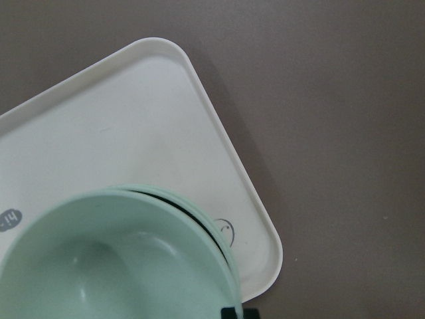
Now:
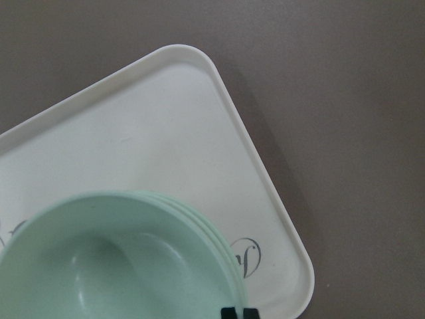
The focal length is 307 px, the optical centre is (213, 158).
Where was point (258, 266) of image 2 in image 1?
[232, 244]
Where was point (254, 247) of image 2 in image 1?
[228, 227]
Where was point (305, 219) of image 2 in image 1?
[274, 200]
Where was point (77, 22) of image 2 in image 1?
[55, 15]
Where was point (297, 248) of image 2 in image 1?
[267, 227]
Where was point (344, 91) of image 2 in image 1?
[309, 81]
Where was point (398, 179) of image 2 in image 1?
[358, 161]
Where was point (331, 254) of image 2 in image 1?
[298, 231]
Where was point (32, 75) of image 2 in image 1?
[11, 68]
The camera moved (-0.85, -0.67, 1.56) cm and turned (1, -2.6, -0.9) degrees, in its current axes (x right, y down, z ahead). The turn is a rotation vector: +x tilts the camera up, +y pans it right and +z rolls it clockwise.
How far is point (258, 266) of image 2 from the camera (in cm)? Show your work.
Match in image 1: (232, 244)
Lens distortion: small
Corrected for the turn = (232, 244) rotated by (-1, 2.6, 0.9) degrees = (245, 251)
Disparity in y = 251 − 266 = -15 px
Pixels from centre = 251 − 158 = 93 px
Depth = (focal length × move down − pixels from centre × move ahead) / disparity = (307 × (-0.67) − 93 × 1.56) / (-15) = (-205.69 − 145.08) / (-15) = -350.77 / (-15) = 23.4 cm
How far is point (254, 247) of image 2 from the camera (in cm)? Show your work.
Match in image 1: (228, 227)
Lens distortion: small
Corrected for the turn = (228, 227) rotated by (-1, 2.6, 0.9) degrees = (241, 233)
Disparity in y = 233 − 247 = -14 px
Pixels from centre = 233 − 158 = 75 px
Depth = (focal length × move down − pixels from centre × move ahead) / disparity = (307 × (-0.67) − 75 × 1.56) / (-14) = (-205.69 − 117) / (-14) = -322.69 / (-14) = 23.0 cm
